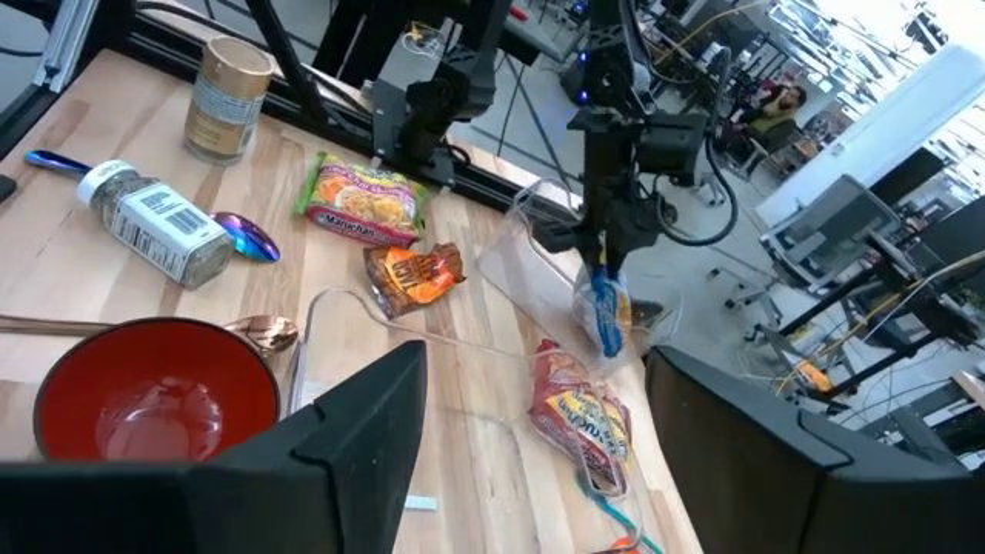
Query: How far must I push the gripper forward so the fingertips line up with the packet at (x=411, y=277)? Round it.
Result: 42 centimetres
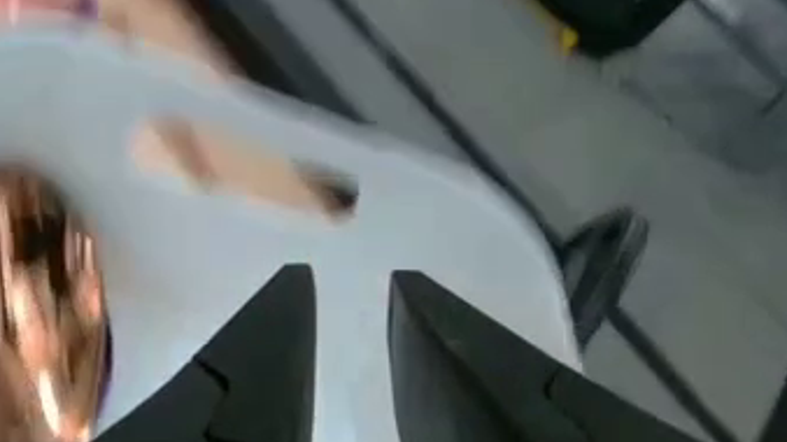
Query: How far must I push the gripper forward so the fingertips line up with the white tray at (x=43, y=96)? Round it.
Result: 5 centimetres
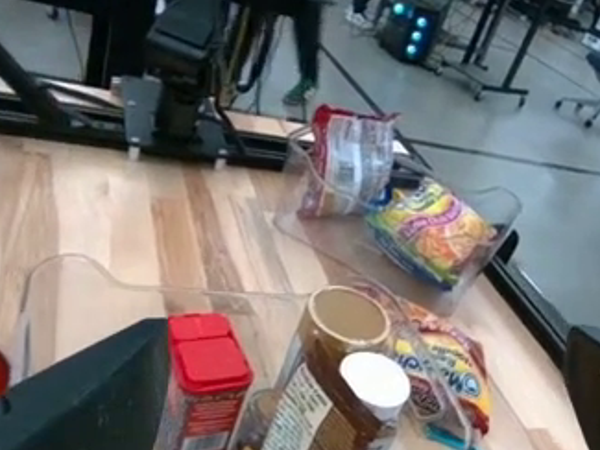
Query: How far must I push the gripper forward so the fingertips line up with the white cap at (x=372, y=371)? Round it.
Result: 22 centimetres
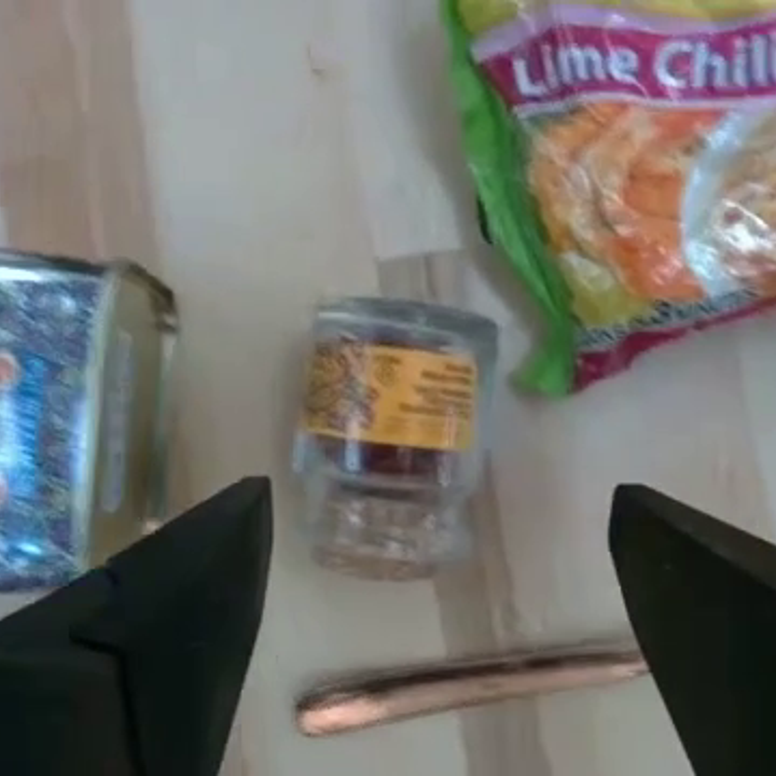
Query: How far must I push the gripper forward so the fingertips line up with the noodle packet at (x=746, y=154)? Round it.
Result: 6 centimetres
